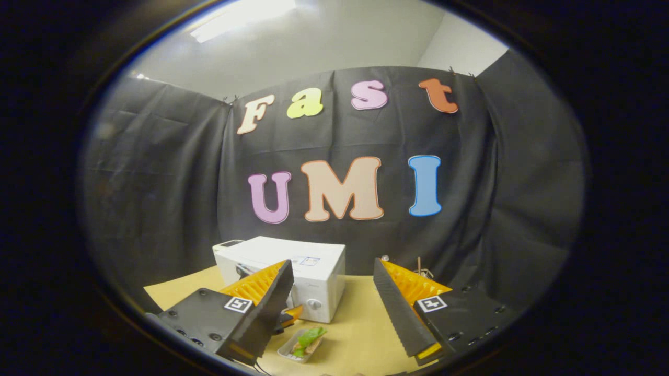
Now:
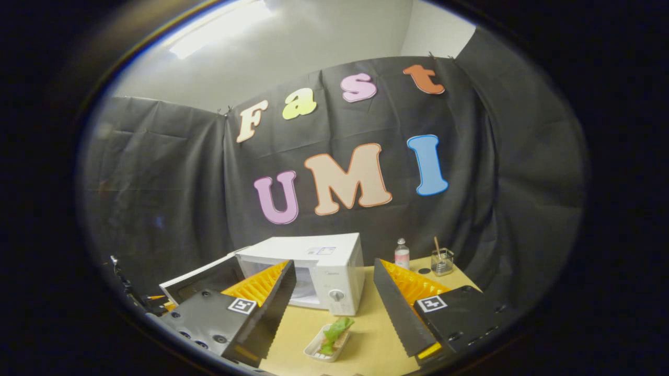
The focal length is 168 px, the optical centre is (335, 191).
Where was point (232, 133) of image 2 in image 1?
[234, 124]
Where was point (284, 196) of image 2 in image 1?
[276, 196]
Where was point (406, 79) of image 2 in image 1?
[420, 92]
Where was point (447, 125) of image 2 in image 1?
[453, 147]
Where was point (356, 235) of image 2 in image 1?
[342, 247]
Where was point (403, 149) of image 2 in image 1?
[403, 166]
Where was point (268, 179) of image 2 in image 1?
[263, 177]
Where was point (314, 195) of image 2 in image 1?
[307, 200]
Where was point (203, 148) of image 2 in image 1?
[202, 136]
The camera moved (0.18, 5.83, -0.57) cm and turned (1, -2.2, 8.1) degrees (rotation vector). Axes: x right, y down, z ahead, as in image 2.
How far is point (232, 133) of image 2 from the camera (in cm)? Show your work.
In image 1: (234, 124)
Lens distortion: too large to triangulate
Depth by eye ≈ 99.6 cm
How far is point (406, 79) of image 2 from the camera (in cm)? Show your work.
In image 1: (420, 92)
Lens distortion: too large to triangulate
Depth by eye ≈ 64.7 cm
